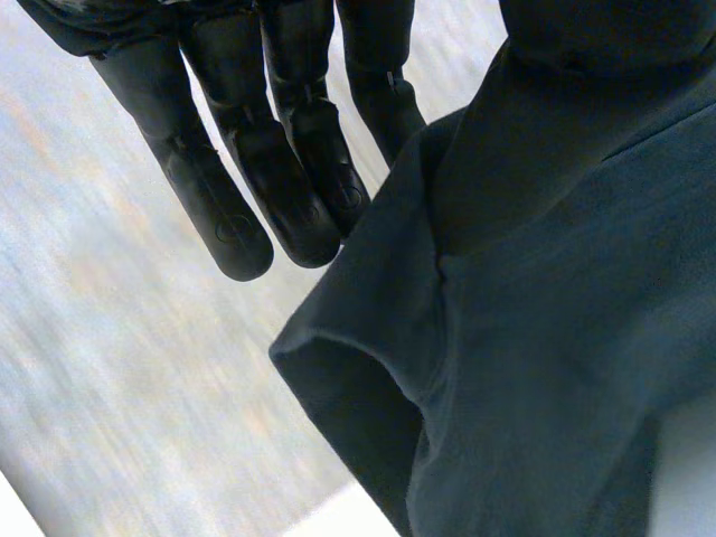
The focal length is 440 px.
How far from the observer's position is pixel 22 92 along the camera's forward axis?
0.535 meters

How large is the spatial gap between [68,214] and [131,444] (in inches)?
11.39

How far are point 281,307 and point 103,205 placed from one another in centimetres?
25.2

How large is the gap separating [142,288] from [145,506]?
26.0 cm

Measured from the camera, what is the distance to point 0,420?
1.645 ft

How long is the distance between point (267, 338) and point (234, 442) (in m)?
0.133

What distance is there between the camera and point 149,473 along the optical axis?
0.520 metres

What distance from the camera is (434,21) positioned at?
0.635m

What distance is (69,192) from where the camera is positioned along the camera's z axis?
0.534 meters

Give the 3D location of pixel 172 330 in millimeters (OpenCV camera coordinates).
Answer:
(-229, 72, 538)

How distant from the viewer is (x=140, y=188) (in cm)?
54.7

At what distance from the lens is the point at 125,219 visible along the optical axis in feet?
1.775

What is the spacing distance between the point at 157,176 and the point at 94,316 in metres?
0.187

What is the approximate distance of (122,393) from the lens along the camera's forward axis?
1.717 ft

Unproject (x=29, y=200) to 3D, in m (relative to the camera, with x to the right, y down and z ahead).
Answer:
(-0.398, -0.086, 0.526)

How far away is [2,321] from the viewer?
1.674 ft

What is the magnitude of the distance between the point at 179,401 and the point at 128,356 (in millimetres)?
82

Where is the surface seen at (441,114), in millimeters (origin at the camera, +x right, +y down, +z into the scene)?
(117, -224, 623)
